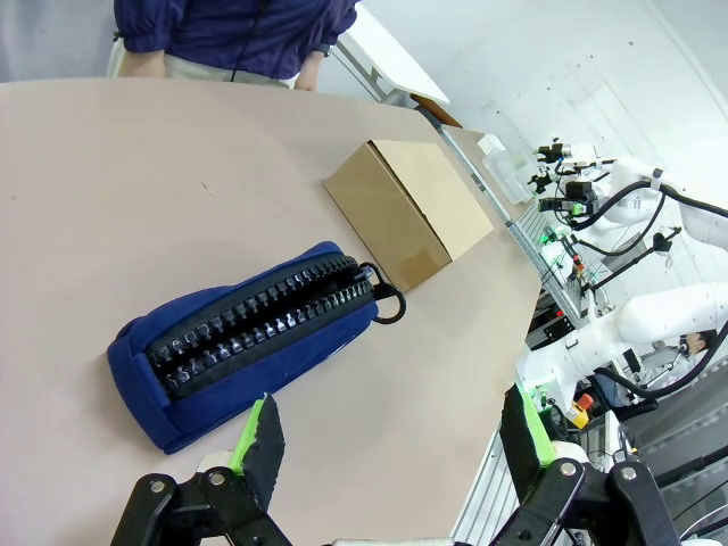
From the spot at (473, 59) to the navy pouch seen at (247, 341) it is 346.7 cm.
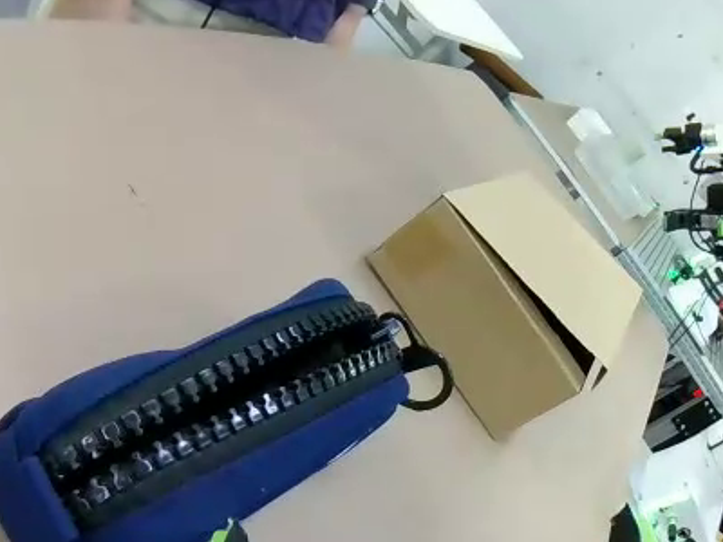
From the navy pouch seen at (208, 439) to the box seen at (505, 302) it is 30.2 cm.
